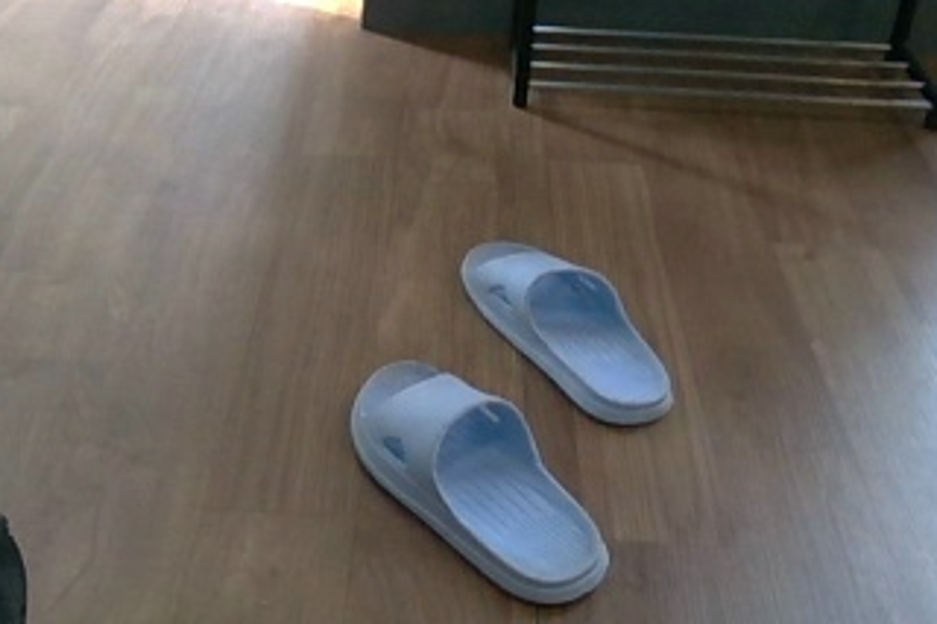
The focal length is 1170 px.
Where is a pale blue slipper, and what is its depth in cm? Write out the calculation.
Pixel: (446, 443)
Endpoints: (370, 378), (600, 578)
Size in the image = sqrt((600 - 370)**2 + (578 - 378)**2) = 305 px
Physical size ~ 21.8 cm
Distance = focal length * physical size / size in the image = 1170 * 21.8 / 305 = 83.6 cm
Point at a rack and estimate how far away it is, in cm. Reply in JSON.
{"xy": [882, 74], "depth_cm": 147.8}
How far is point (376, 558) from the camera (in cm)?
78.4
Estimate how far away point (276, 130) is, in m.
1.312
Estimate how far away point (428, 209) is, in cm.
117.0
